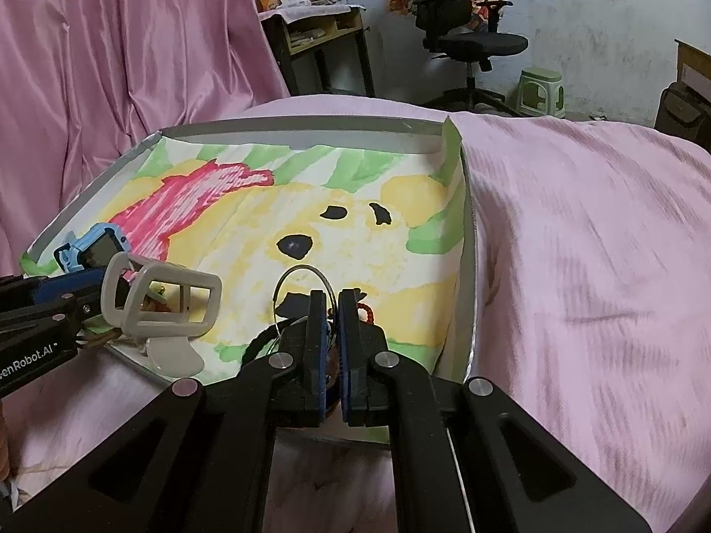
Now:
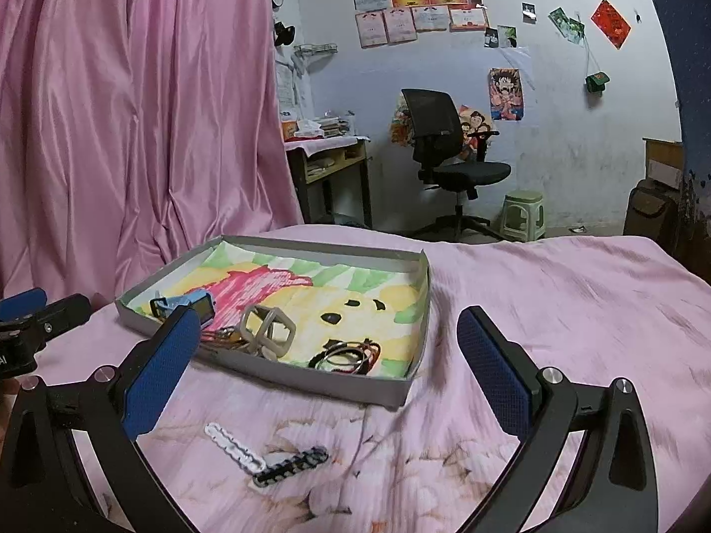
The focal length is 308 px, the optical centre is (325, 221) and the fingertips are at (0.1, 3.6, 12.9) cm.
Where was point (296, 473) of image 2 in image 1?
out of view
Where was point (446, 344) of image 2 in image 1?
[508, 302]
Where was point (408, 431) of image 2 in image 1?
out of view
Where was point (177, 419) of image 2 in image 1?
[67, 453]
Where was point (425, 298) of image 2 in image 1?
[462, 204]
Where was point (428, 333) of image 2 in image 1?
[477, 279]
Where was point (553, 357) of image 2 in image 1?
[659, 332]
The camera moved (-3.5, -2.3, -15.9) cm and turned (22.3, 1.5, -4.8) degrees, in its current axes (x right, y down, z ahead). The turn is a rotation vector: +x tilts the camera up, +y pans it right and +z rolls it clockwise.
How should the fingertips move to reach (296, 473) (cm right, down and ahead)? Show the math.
Match in image 1: out of view, so can't triangulate
Depth by eye ≈ 15.5 cm
Right of the camera ≈ -2.0 cm
Down from the camera ≈ 17.0 cm
Offset = (right, down, depth) − fingertips = (-2.0, 17.0, 15.5) − (0.1, 3.6, 12.9) = (-2.1, 13.4, 2.6) cm
Between the fingers? no
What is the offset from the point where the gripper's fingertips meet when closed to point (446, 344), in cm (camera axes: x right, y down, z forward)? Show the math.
Match in image 1: (508, 302)
Lens distortion: significant, but it mostly cancels in the depth
With the camera's turn undone = (508, 302) rotated by (-22.3, -1.5, 4.8) degrees = (522, 470)
Shift in y = 470 − 344 = 126 px
Pixels from centre = 470 − 221 = 249 px
Depth = (focal length × move down − pixels from centre × move ahead) / shift = (308 × (-2.3) − 249 × (-15.9)) / 126 = (-708.4 − (-3959.1)) / 126 = 3250.7 / 126 = 25.8 cm
Right of the camera ≈ 11.4 cm
Down from the camera ≈ 11.7 cm
Offset = (right, down, depth) − fingertips = (11.4, 11.7, 25.8) − (0.1, 3.6, 12.9) = (11.3, 8.1, 12.9) cm
Between the fingers? no
